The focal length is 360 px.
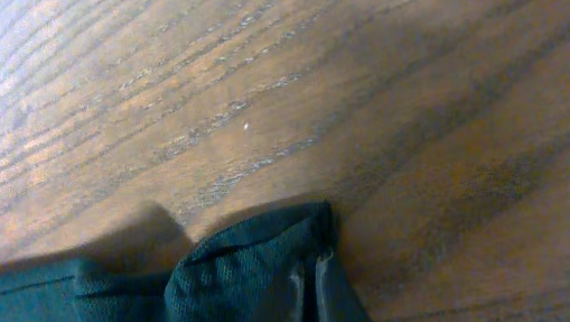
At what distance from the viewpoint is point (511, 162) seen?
0.270 feet

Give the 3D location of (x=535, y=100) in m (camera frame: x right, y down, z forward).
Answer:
(0.059, -0.014, 0.080)

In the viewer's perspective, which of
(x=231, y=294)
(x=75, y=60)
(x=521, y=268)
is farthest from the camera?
(x=75, y=60)

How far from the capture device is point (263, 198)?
11.0cm

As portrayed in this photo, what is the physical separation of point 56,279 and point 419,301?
0.432 feet

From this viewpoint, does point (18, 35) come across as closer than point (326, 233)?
No

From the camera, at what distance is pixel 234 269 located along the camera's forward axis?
110mm

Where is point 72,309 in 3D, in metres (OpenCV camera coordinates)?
(-0.078, 0.054, 0.139)

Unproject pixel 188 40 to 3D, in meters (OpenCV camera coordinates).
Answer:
(-0.032, -0.040, 0.122)

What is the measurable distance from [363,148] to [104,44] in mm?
106

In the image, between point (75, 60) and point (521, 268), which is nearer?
point (521, 268)

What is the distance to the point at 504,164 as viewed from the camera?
0.272ft

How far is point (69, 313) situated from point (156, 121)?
7.9 cm

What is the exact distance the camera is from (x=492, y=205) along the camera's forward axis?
84mm

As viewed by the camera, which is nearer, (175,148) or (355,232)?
(355,232)

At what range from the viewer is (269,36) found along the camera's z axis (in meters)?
0.109

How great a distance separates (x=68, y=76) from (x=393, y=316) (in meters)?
0.144

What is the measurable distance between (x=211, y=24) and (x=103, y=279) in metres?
0.095

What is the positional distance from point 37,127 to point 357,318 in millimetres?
150

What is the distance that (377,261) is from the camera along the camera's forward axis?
96 mm

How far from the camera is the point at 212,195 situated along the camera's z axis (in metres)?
0.118

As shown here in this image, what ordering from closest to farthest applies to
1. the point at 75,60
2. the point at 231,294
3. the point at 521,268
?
1. the point at 521,268
2. the point at 231,294
3. the point at 75,60

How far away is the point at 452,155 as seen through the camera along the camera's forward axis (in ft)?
0.288
